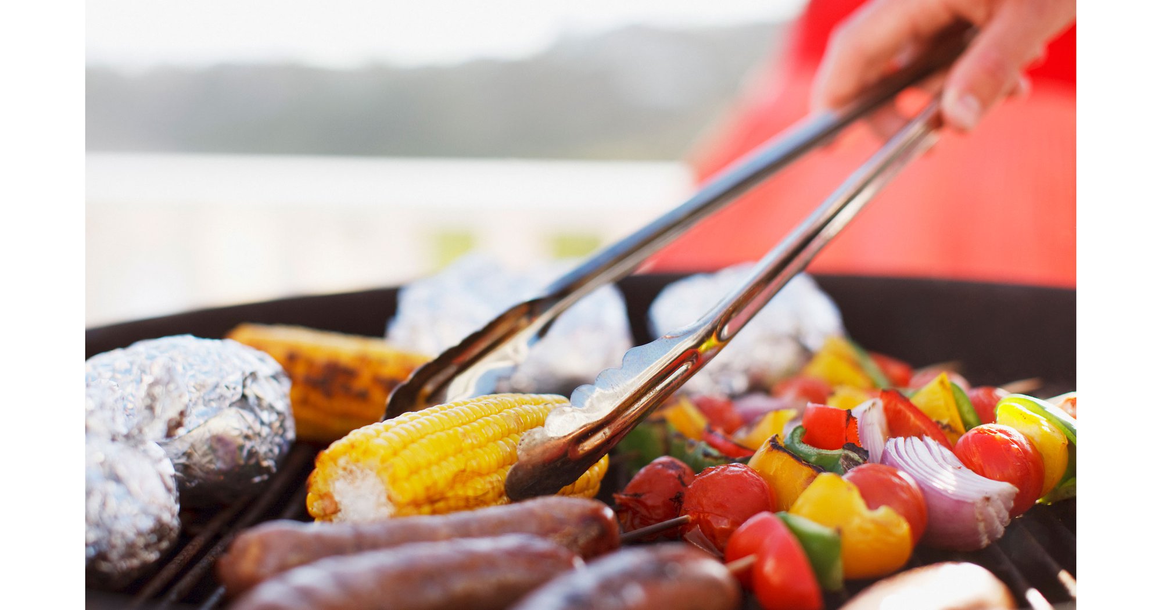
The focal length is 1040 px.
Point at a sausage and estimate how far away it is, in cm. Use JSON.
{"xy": [355, 538], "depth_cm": 30.3}
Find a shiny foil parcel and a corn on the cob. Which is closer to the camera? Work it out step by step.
Shiny foil parcel: at (501, 290), depth ≈ 59.8 cm
Corn on the cob: at (432, 461), depth ≈ 35.2 cm
Compare the depths: 35.2 < 59.8
Closer: corn on the cob
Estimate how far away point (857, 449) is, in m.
0.384
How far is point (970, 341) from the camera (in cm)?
60.2
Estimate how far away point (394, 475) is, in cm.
34.3
